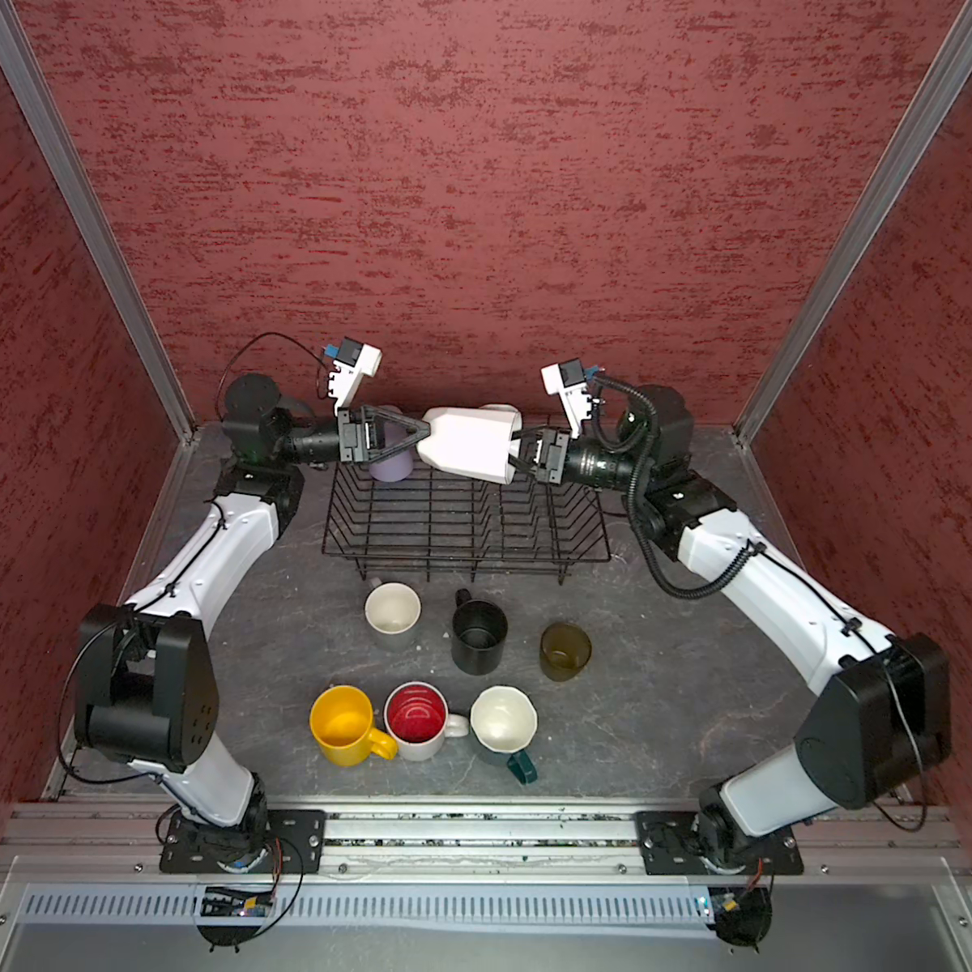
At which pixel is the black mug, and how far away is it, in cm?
(479, 628), 90.9 cm
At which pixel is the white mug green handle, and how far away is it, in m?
(505, 717), 0.826 m
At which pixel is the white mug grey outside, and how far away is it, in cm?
(390, 607), 90.2 cm
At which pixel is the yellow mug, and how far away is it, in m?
(342, 718), 0.838 m
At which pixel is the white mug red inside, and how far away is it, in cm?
(418, 716), 85.2 cm
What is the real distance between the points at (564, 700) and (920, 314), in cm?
75.3
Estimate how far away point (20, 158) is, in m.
0.785
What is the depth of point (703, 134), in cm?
83.4
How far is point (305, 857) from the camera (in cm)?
73.7
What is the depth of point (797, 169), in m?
0.876
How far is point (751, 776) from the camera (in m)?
0.615
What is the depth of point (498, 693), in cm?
77.1
